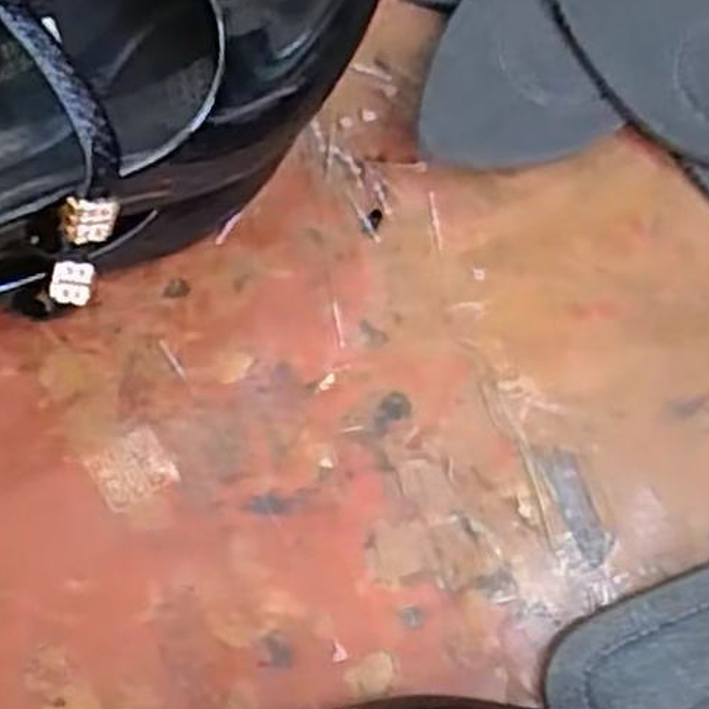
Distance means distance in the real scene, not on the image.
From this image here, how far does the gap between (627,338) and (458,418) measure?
0.235 feet

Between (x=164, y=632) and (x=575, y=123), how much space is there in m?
0.24

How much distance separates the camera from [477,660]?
1.090ft

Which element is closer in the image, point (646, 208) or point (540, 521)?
point (540, 521)

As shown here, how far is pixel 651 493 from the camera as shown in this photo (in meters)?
0.36

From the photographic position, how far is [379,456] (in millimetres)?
352

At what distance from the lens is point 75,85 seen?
0.926 ft

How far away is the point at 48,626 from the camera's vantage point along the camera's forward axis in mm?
320

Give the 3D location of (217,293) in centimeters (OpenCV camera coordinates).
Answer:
(-5.1, -2.2, 36.4)

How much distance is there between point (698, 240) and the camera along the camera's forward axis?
1.293 ft

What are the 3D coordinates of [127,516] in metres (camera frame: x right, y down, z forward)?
(-0.079, 0.057, 0.335)

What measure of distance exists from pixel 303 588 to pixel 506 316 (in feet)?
0.41

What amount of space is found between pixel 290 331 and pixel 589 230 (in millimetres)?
121

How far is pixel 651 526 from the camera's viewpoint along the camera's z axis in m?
0.36

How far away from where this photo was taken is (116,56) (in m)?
0.35

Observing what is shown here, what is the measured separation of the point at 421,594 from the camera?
0.34 meters

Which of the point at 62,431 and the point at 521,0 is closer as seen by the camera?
the point at 62,431

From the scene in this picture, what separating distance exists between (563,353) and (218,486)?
0.445 ft

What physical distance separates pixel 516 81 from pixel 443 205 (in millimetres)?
55

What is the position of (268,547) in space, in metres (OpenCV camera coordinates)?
(-0.030, 0.067, 0.337)
